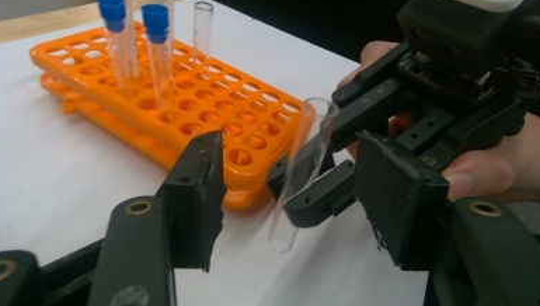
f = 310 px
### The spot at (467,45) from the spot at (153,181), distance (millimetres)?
226mm

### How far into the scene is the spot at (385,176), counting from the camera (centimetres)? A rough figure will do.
9cm

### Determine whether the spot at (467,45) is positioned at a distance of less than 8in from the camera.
yes

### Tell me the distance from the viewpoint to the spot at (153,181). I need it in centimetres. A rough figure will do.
25cm

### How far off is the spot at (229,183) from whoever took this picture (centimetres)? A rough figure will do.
21cm

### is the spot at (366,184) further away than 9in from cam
no

